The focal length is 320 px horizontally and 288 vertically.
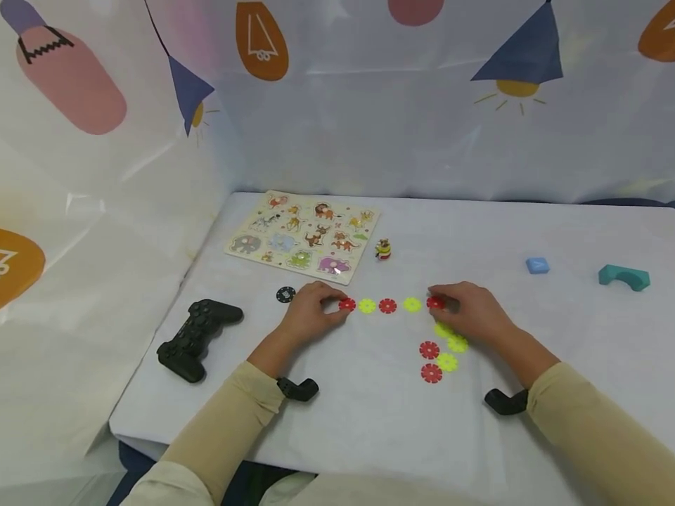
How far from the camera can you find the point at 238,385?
0.443 m

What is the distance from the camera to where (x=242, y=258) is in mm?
690

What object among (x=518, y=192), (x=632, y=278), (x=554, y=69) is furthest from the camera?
(x=518, y=192)

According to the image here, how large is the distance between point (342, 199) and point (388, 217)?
5.11 inches

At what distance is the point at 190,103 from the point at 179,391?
546 millimetres

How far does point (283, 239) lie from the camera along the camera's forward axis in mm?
712

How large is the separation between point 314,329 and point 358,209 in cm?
35.0

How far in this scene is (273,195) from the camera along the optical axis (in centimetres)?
80.7

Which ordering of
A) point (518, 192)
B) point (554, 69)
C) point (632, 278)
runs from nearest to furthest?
point (554, 69)
point (632, 278)
point (518, 192)

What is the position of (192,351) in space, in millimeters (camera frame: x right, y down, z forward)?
(-242, 182, 535)

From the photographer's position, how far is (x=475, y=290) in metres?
0.515

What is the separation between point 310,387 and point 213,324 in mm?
213

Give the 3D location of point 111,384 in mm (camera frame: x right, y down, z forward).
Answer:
(-355, 230, 502)

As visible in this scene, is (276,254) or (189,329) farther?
(276,254)

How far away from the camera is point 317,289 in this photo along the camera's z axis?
0.566 m

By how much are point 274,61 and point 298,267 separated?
410mm

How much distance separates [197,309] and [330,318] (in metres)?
0.245

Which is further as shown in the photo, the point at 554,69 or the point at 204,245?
the point at 204,245

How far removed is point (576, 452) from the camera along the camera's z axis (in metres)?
0.381

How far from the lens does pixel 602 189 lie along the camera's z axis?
64.3cm

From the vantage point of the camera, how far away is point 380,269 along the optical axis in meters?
0.641

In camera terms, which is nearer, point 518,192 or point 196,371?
point 196,371

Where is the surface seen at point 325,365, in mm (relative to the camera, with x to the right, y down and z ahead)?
(-20, 209, 536)
